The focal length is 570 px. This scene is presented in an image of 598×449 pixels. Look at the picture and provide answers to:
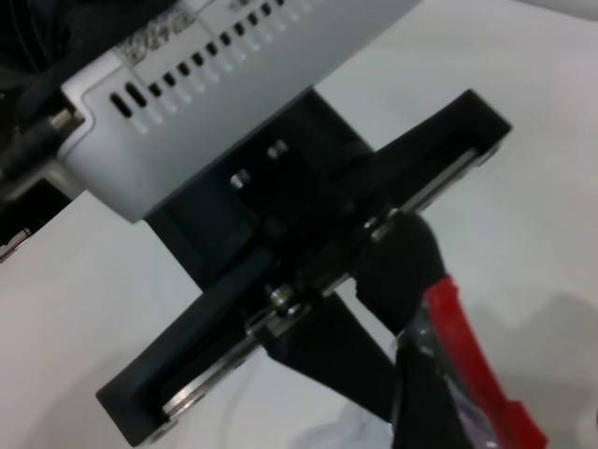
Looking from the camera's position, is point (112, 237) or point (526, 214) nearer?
point (526, 214)

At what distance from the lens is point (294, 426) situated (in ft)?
1.06

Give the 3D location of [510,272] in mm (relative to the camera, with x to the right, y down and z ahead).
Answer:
(118, 24, 310)

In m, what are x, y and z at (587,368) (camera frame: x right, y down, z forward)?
(0.134, 0.063, 0.262)

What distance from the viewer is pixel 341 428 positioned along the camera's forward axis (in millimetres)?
306

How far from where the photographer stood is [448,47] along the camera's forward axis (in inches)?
18.13

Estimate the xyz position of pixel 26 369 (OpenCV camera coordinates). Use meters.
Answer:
(-0.235, 0.124, 0.506)

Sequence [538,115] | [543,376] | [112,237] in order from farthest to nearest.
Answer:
[112,237]
[538,115]
[543,376]

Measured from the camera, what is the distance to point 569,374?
26.5 centimetres

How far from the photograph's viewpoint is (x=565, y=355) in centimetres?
27.0

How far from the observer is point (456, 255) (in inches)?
13.22

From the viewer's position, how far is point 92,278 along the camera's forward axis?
1.759ft

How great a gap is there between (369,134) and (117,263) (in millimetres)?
261

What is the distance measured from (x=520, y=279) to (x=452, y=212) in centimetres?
6.7

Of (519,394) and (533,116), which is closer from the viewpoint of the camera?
(519,394)

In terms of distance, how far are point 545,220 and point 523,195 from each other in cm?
2.4

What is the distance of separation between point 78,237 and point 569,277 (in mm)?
477

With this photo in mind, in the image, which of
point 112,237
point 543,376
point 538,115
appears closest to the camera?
point 543,376

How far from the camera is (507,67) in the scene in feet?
1.35

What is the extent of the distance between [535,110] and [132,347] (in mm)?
338

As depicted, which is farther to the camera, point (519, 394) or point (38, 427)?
point (38, 427)

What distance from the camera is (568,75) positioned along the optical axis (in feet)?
1.24

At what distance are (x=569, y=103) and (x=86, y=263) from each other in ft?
1.44
